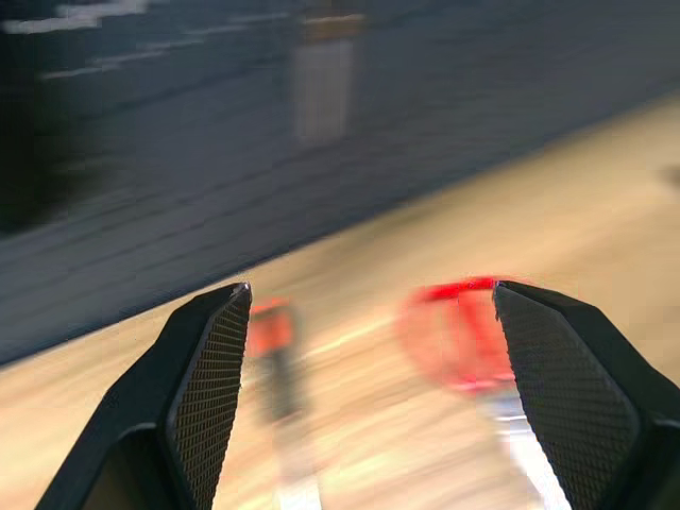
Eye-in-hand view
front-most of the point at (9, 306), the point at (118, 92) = The point at (118, 92)
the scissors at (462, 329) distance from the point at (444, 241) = 8.1 cm
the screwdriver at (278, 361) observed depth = 29.4 cm
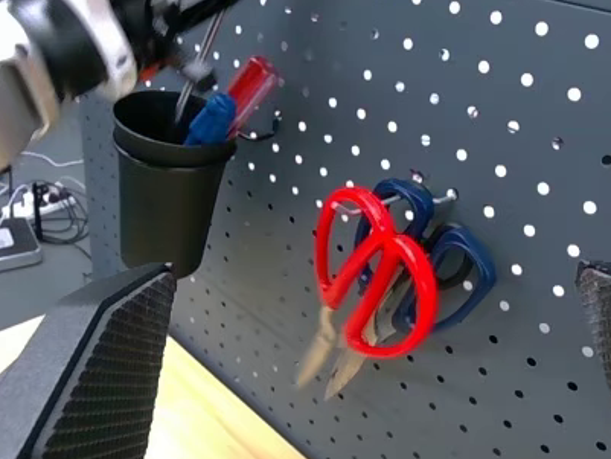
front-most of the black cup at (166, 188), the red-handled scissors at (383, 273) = The red-handled scissors
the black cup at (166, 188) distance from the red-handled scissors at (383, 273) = 14.9 cm
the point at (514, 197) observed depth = 28.9 cm
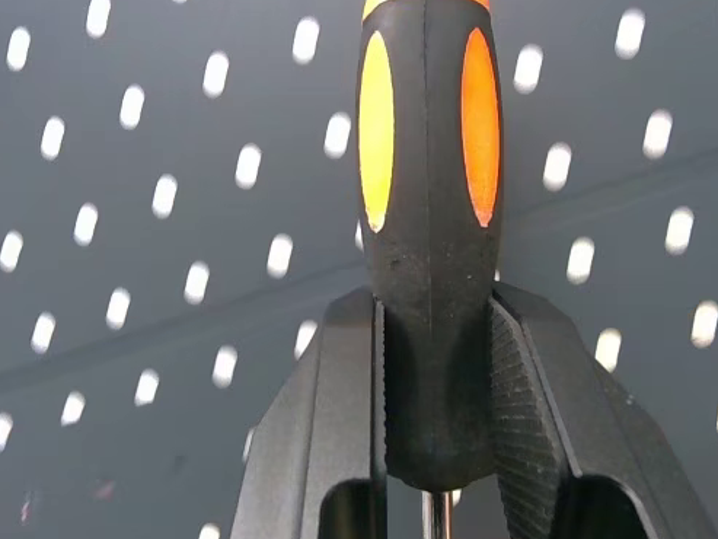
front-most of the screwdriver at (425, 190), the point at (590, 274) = The screwdriver at (425, 190)
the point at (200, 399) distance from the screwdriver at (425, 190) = 10.0 cm
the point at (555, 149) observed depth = 13.6 cm
